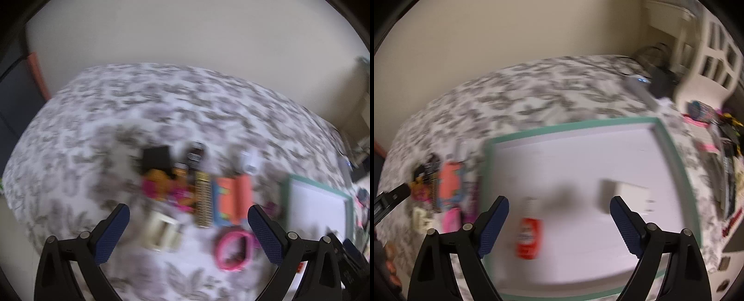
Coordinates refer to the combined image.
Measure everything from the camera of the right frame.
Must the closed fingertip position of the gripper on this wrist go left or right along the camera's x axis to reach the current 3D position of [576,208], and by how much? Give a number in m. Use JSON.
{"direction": "right", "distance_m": 0.022}

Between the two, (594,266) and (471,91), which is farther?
(471,91)

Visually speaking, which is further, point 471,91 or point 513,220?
point 471,91

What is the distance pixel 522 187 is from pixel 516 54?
1.486 ft

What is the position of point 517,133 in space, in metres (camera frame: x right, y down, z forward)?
(-0.062, -0.039, 0.206)

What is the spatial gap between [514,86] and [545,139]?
208 mm

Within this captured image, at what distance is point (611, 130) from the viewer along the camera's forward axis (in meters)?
0.22

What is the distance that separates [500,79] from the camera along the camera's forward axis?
357mm

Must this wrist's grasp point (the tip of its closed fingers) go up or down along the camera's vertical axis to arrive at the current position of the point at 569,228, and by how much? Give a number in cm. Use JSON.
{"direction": "down", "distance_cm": 4.9}

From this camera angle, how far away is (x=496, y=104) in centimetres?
29.4

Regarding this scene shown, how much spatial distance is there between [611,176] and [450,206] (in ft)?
0.89

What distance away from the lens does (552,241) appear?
155 millimetres

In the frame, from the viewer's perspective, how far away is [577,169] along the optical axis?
198mm

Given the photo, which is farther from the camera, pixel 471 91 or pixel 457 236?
pixel 471 91

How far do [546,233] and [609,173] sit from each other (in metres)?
0.12

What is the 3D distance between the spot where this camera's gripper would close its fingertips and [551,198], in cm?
5.6

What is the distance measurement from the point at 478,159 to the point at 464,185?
5.4 centimetres

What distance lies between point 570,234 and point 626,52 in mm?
623

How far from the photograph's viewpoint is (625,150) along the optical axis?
0.669ft

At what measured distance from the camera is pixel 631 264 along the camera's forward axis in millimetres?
126

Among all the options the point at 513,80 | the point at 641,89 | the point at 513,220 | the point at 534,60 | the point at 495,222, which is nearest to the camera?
the point at 495,222

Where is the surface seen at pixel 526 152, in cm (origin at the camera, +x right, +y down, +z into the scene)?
(-5.0, -1.0, 22.0)

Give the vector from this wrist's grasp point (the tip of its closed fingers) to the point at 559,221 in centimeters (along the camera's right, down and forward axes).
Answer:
(0.0, 4.2, 3.8)

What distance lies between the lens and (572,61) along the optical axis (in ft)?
1.19

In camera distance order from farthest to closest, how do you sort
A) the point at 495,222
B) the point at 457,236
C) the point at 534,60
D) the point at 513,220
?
the point at 534,60 → the point at 513,220 → the point at 495,222 → the point at 457,236

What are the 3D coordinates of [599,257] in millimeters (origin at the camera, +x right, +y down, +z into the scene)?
(50, 120, 139)

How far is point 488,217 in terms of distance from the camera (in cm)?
7.7
